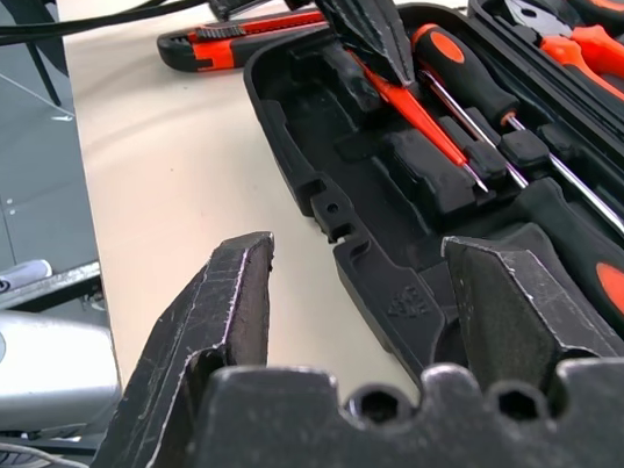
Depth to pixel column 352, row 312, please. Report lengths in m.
0.192 m
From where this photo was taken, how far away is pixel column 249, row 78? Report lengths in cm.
24.4 cm
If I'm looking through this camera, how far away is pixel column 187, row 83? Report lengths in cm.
28.9 cm
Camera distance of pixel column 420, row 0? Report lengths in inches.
13.2 in
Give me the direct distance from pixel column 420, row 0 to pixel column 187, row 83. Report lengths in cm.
18.1 cm
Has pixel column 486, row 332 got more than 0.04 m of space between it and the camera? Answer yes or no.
yes
